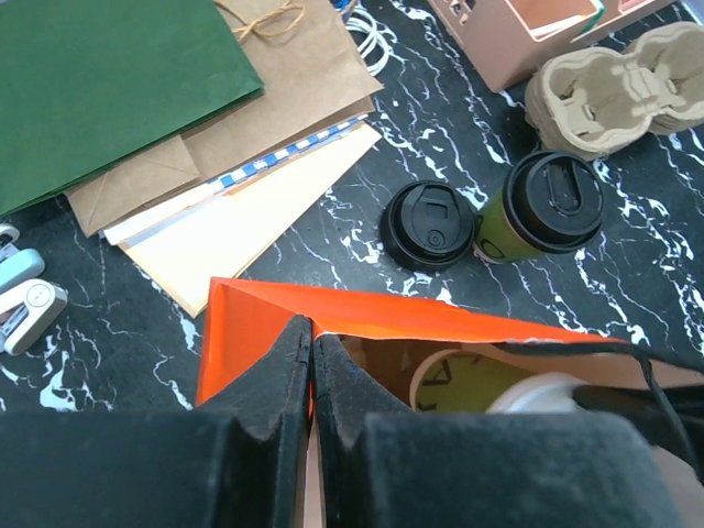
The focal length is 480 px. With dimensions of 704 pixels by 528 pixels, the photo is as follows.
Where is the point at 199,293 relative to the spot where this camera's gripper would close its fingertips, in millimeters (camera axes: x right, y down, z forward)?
(-129, 8, 287)

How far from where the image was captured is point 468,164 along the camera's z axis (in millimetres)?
523

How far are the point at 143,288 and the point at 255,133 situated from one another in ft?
0.588

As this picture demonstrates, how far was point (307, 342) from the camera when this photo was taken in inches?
4.61

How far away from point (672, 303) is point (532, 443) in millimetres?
596

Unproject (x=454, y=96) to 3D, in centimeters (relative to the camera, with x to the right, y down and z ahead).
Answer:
(11.4, -18.7, 54.0)

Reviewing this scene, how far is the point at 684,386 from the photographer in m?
0.198

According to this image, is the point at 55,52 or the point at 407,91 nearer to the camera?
the point at 55,52

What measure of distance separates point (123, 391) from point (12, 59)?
0.324 m

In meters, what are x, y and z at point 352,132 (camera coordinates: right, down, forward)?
(0.000, -0.137, 0.500)

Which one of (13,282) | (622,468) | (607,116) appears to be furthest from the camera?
(607,116)

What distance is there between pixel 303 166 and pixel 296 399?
0.417 m

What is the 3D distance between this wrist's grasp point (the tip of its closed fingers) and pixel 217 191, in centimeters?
32.1

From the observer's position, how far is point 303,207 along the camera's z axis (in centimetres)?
47.4

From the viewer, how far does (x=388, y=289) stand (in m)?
0.475

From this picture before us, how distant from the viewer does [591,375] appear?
22.5 centimetres

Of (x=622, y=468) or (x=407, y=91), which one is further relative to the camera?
(x=407, y=91)

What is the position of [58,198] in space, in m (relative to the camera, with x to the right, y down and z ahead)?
(-0.281, -0.063, 0.435)

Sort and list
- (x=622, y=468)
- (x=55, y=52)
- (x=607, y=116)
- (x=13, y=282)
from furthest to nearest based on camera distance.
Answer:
(x=607, y=116) → (x=55, y=52) → (x=13, y=282) → (x=622, y=468)

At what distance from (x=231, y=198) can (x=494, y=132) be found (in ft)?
0.975

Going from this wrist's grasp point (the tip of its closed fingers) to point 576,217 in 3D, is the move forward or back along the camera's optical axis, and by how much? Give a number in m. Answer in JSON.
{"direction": "forward", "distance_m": 0.242}

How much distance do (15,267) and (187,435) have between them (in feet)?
1.489

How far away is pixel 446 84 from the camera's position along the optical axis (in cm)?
54.1

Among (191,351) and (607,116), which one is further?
(607,116)

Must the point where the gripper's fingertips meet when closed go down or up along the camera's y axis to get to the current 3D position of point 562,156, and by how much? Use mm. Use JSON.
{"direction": "up", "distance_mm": 105}

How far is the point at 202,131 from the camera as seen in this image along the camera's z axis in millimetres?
439

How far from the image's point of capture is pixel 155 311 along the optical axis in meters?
0.429
